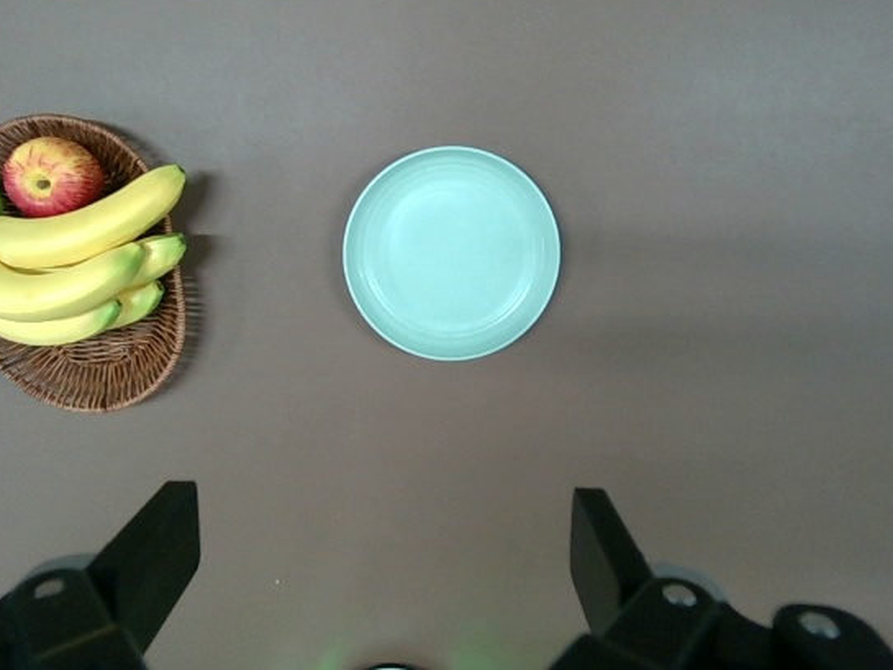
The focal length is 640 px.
Could the robot's hand more easily wrap fully around the pale mint-green plate at x=451, y=236 than around the apple?
Answer:
No
Answer true or false: the pale mint-green plate at x=451, y=236 would be the shorter one if set beside the apple.
Answer:
False
If someone looks at a mirrored copy of this photo, which side, right or left, should they search for the apple?
Answer:
Right
Were the apple exchanged with an item placed at the very middle of the picture, in which direction, left or right, would the item be carried?
Answer:
Left
